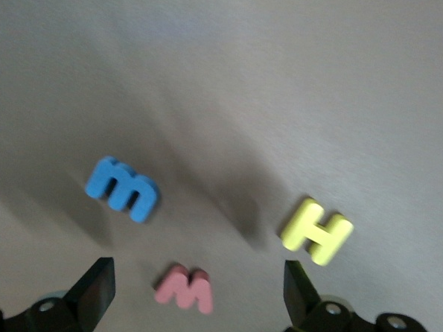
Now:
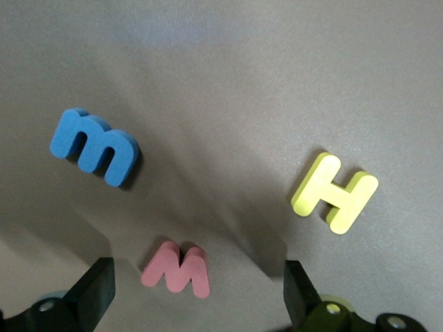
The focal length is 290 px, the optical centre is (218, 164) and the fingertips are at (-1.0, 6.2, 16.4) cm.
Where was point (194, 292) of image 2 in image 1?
[199, 309]
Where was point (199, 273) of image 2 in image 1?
[204, 293]
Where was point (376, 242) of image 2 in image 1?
[351, 271]
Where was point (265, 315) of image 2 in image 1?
[257, 328]
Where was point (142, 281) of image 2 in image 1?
[156, 298]
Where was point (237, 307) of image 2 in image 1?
[234, 321]
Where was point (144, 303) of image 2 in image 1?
[157, 316]
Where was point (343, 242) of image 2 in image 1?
[324, 271]
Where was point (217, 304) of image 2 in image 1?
[218, 318]
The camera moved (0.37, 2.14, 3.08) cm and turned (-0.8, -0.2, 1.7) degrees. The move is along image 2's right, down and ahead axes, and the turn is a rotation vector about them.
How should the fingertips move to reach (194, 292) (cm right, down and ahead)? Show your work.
Match in image 1: (199, 309)
Lens distortion: small, but the point shifts too little to triangulate reliably
Estimated depth ≈ 14.6 cm
Right of the camera = (x - centre x) · depth / focal length = (194 - 218) · 14.6 / 290 = -1.2 cm
Down from the camera = (y - centre y) · depth / focal length = (292 - 164) · 14.6 / 290 = 6.4 cm
Offset = (right, down, depth) - fingertips = (-1.2, 6.4, 14.6) - (-1.0, 6.2, 16.4) = (-0.2, 0.2, -1.8) cm
Between the fingers? yes
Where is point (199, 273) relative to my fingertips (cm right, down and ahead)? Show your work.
Match in image 1: (204, 293)
Lens distortion: small
With the camera's turn undone = (204, 293) rotated by (0.8, 0.2, -1.7) degrees = (209, 289)
Parallax in y = 289 - 273 = 16 px
Pixels from centre = 289 - 164 = 125 px
Depth = (focal length · move down - pixels from centre · move ahead) / parallax = (290 · 2.14 - 125 · 3.08) / 16 = (620.6 - 385) / 16 = 235.6 / 16 = 14.7 cm
Right of the camera = (x - centre x) · depth / focal length = (199 - 218) · 14.7 / 290 = -1.0 cm
Down from the camera = (y - centre y) · depth / focal length = (273 - 164) · 14.7 / 290 = 5.5 cm
Offset = (right, down, depth) - fingertips = (-1.0, 5.5, 14.7) - (-1.0, 6.2, 16.4) = (0.0, -0.7, -1.7) cm
Between the fingers? yes
